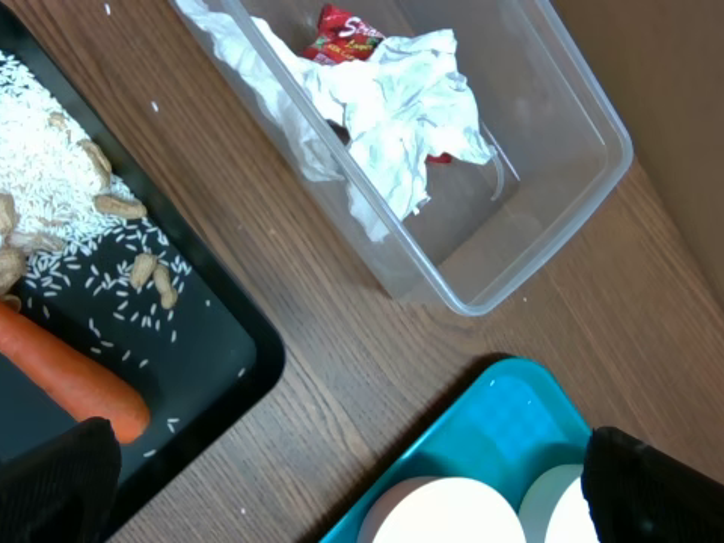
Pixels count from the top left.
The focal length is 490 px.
Would you say pixel x=466, y=73 is behind pixel x=641, y=370, depth-wise, from the camera's view? (Y/N) N
Distance of pixel x=77, y=340 from the lens? Roughly 0.286 meters
What's the spatial distance between pixel x=438, y=198 and pixel x=641, y=370? Roughly 0.259 meters
Is it more than 0.91 meters from the camera to pixel x=644, y=195? (Y/N) N
Distance of pixel x=466, y=73 relative to pixel x=576, y=417? Roughly 0.298 meters
